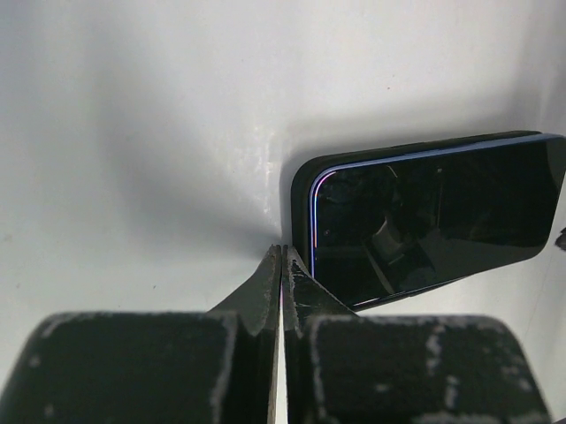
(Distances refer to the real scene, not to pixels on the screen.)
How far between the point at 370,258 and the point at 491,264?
3.21 inches

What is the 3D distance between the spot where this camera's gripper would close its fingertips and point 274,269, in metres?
0.04

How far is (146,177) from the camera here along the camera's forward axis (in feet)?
0.40

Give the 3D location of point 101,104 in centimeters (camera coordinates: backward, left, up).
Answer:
(-11.0, 5.9, 3.6)

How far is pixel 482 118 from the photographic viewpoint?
0.17 meters

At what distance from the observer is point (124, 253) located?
0.13m

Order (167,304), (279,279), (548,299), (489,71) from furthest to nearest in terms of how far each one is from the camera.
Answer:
(548,299) > (489,71) > (167,304) > (279,279)

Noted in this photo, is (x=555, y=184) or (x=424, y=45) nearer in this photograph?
(x=424, y=45)

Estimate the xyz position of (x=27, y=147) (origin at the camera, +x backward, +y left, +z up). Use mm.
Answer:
(-107, 80, 21)

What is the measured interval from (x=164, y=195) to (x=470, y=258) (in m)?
0.15

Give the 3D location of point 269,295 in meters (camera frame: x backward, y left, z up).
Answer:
(-0.090, 0.004, -0.021)

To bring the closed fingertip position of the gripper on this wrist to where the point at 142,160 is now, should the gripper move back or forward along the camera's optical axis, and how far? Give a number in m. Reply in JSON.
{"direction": "back", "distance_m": 0.030}

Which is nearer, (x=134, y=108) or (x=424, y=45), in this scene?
(x=134, y=108)

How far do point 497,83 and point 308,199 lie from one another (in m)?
0.12

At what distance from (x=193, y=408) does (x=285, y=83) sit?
12.2 centimetres

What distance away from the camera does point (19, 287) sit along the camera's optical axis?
11.7cm

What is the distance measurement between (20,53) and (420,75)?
0.15 m

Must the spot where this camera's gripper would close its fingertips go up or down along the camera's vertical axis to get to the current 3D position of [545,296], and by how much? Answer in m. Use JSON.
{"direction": "down", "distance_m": 0.042}

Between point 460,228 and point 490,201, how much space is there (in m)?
0.02

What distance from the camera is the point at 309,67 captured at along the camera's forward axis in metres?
0.13

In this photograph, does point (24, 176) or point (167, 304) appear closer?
point (24, 176)

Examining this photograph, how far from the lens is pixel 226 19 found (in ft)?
0.38

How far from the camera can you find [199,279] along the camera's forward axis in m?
0.14

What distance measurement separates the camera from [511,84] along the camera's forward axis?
174mm

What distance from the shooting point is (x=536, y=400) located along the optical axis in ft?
0.09

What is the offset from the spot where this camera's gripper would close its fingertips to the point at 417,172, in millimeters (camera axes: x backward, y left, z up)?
(0, -61, 36)

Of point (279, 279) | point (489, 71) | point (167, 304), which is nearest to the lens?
point (279, 279)
